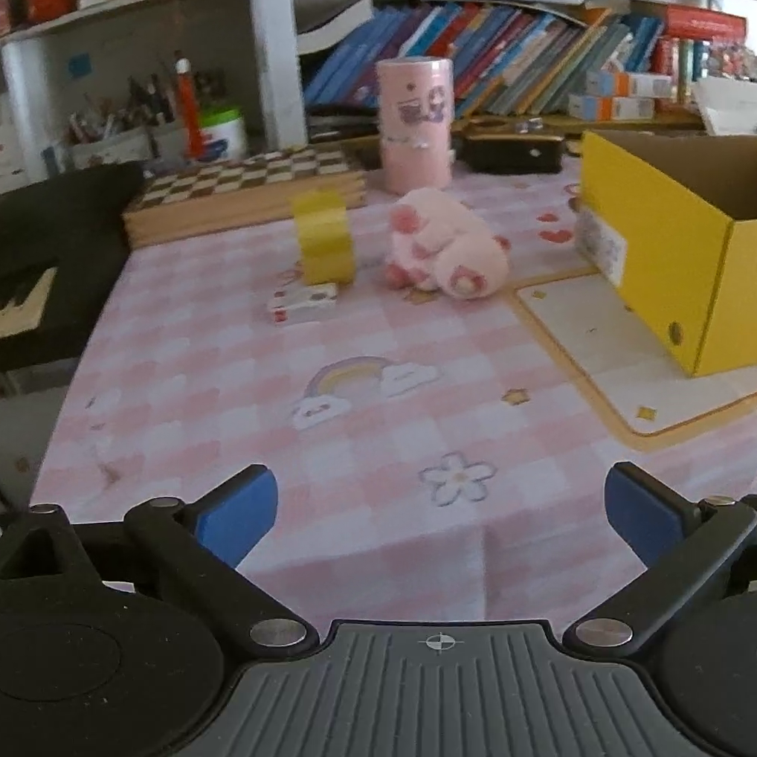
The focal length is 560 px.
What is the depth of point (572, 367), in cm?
37.6
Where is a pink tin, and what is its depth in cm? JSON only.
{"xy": [416, 125], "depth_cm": 61.1}
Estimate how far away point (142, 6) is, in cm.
72.3
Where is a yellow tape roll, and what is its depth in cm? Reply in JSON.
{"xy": [326, 236], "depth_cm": 43.0}
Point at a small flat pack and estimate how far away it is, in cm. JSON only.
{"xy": [302, 303], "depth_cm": 42.9}
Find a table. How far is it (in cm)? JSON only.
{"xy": [367, 419], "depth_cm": 34.0}
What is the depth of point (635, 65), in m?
0.86
